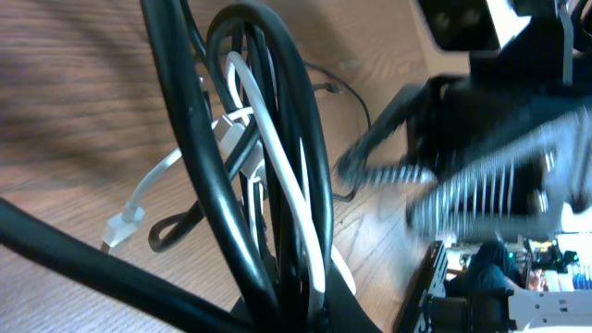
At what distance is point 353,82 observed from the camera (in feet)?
1.69

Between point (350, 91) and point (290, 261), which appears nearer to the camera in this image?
point (290, 261)

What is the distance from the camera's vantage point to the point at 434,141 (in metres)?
0.19

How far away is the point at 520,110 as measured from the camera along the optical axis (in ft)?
0.41

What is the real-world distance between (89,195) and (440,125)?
0.753 ft

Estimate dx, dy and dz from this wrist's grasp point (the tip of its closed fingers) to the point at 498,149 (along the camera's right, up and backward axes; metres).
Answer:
(0.082, 0.041, -0.025)

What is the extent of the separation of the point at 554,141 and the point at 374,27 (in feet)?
1.93

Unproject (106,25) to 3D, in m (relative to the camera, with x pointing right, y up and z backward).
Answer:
(-0.141, 0.104, -0.219)

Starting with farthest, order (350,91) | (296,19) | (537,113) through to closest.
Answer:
(350,91) → (296,19) → (537,113)

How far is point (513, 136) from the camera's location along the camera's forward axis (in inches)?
4.73

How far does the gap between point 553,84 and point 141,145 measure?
251mm

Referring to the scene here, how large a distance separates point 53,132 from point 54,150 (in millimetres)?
11

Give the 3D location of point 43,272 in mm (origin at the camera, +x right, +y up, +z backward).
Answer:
(-147, -61, -171)

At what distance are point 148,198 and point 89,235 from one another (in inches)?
1.74

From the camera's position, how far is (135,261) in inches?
8.24

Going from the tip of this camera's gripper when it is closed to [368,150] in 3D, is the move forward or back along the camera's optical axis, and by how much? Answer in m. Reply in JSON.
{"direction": "forward", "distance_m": 0.084}

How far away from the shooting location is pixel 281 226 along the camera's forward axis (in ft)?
0.25

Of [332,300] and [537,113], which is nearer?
[332,300]

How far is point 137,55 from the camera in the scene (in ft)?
0.77

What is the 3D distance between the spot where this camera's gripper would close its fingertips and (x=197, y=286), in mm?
178

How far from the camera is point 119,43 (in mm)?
224

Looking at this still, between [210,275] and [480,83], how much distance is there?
0.778 feet

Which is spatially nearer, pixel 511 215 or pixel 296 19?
pixel 511 215

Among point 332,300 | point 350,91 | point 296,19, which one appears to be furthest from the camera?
point 350,91

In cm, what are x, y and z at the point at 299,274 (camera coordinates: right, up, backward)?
(0.0, -2.7, -7.5)

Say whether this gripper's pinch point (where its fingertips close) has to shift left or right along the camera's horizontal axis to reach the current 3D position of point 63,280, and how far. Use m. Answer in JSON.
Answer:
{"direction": "left", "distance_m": 0.139}

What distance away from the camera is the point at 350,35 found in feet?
1.75
